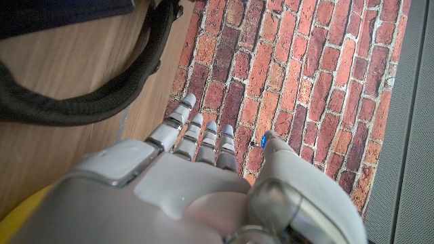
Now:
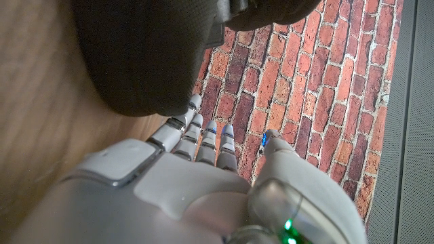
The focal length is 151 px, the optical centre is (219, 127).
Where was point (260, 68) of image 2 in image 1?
[251, 52]
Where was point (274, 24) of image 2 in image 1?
[267, 1]
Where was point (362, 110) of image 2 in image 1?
[363, 95]
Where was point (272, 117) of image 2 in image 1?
[264, 106]
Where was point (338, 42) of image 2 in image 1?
[337, 21]
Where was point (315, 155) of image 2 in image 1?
[311, 145]
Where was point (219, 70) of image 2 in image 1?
[205, 56]
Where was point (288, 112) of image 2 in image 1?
[282, 101]
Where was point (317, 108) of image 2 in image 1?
[313, 95]
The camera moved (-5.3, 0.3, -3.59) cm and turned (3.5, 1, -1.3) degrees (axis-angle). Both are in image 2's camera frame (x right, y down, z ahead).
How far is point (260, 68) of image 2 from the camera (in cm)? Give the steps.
Same point in image 1: (251, 52)
Lens distortion: small, but non-square pixels can throw off triangulation
Depth by eye ~ 61.4 cm
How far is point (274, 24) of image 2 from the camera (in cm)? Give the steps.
Same point in image 1: (267, 1)
Lens distortion: small, but non-square pixels can throw off triangulation
Depth by eye ~ 62.9 cm
